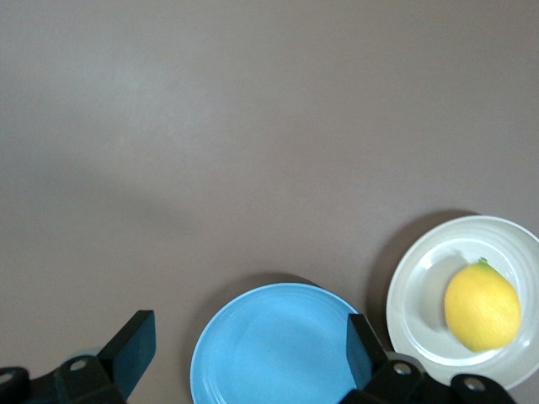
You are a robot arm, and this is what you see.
[INFO] the lemon at (482, 305) offset left or right of the gripper: 8.2 inches to the right
[INFO] the lemon at (482, 305) approach-axis distance ahead of gripper: 5.5 inches
